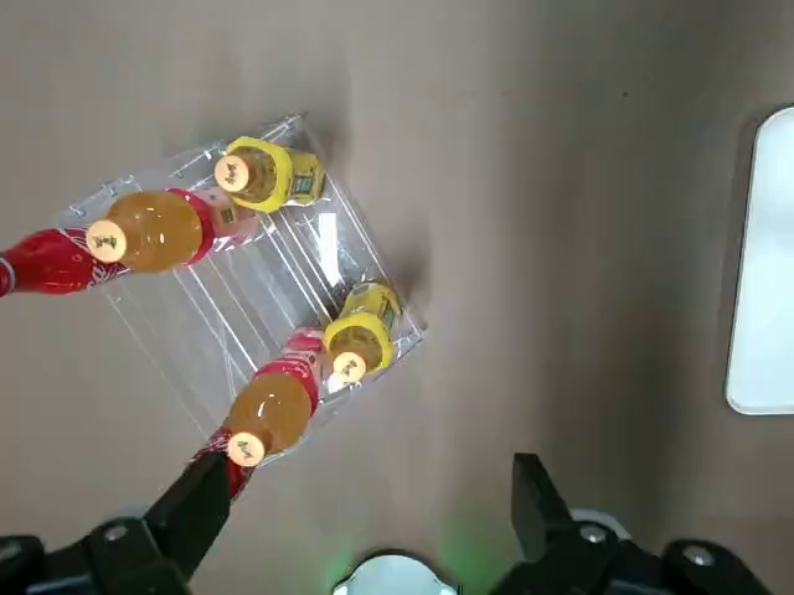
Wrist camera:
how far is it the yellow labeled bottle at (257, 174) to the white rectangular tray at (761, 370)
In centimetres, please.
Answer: 65.4
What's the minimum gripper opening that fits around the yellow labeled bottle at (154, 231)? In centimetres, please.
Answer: 8.5
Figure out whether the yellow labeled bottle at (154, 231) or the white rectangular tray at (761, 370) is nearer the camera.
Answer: yellow labeled bottle
